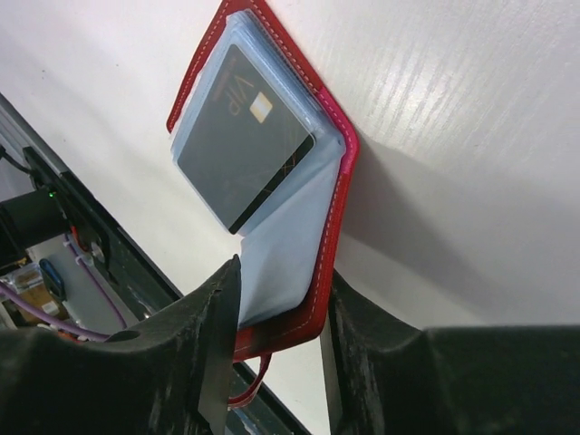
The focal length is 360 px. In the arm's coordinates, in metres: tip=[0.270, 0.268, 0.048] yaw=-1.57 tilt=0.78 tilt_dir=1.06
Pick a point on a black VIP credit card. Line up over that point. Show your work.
Black VIP credit card: at (246, 140)
Where the gripper would land: (277, 266)
Error right in the picture ~ -0.035 m
Error up in the picture ~ 0.042 m
Picture right, in the arm's axes = (cos(yaw), sin(yaw)) = (cos(-1.57), sin(-1.57)) = (0.001, -1.000)
Picture up, in the arm's axes = (-sin(yaw), cos(yaw)) = (1.000, 0.001)
Move = error right * picture right + error up * picture up = -0.035 * (0.001, -1.000) + 0.042 * (1.000, 0.001) = (0.042, 0.035) m
Goal = tip + move = (0.270, 0.268) + (0.042, 0.035) = (0.312, 0.303) m
Distance to move = sqrt(0.042**2 + 0.035**2) = 0.055 m
Lined up already (within 0.02 m)? 0.055 >= 0.02, so no
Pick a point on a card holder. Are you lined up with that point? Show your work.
Card holder: at (294, 204)
Where the gripper would land: (277, 266)
Error right in the picture ~ -0.006 m, after correcting for the viewing angle (in raw pixels, the point is right of the landing spot)
Error up in the picture ~ 0.019 m
Picture right, in the arm's axes = (cos(yaw), sin(yaw)) = (cos(-1.57), sin(-1.57)) = (0.001, -1.000)
Picture up, in the arm's axes = (-sin(yaw), cos(yaw)) = (1.000, 0.001)
Move = error right * picture right + error up * picture up = -0.006 * (0.001, -1.000) + 0.019 * (1.000, 0.001) = (0.019, 0.006) m
Goal = tip + move = (0.270, 0.268) + (0.019, 0.006) = (0.289, 0.274) m
Distance to move = sqrt(0.019**2 + 0.006**2) = 0.01992 m
Lined up (within 0.02 m)? 0.01992 < 0.02, so yes
